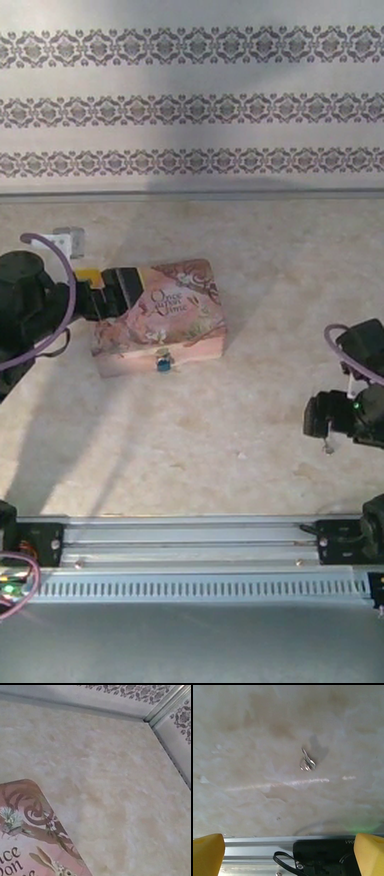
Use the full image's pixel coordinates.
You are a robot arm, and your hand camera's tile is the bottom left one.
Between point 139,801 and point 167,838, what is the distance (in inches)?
3.56

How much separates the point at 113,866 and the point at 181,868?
0.548 ft

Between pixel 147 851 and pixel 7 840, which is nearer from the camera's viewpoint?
pixel 7 840

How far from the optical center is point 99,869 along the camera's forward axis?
1.491 feet

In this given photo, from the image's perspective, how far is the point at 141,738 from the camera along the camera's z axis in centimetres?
79.0

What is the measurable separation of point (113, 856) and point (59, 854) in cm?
18.4

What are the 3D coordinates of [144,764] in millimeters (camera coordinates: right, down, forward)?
(115, -37, 723)

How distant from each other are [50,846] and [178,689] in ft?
2.209

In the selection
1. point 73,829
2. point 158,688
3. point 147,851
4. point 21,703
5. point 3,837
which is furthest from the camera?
point 158,688

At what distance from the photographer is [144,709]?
873 mm

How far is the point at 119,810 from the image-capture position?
56.6cm

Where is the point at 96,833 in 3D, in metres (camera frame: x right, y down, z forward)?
(0.002, 0.087, 0.496)

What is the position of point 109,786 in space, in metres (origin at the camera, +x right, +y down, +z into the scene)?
(0.027, 0.012, 0.593)

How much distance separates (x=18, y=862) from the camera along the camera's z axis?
0.289 meters

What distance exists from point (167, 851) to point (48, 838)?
324 millimetres

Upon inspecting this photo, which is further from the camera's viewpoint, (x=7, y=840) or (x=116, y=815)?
(x=116, y=815)

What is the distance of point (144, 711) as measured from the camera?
880mm

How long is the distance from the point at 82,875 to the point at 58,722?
14.72 inches

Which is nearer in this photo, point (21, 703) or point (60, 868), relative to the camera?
point (60, 868)

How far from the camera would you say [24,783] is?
351 millimetres

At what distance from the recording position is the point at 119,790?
602mm

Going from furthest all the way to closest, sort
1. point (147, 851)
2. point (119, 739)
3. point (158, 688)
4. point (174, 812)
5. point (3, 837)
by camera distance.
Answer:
point (158, 688) → point (119, 739) → point (174, 812) → point (147, 851) → point (3, 837)

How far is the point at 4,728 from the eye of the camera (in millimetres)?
515
